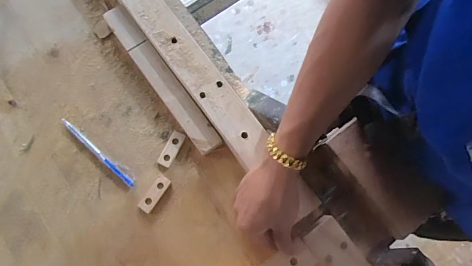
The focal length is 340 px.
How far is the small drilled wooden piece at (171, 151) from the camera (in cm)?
47.3
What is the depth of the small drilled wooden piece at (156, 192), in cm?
45.8
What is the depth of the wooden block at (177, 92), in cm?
48.0
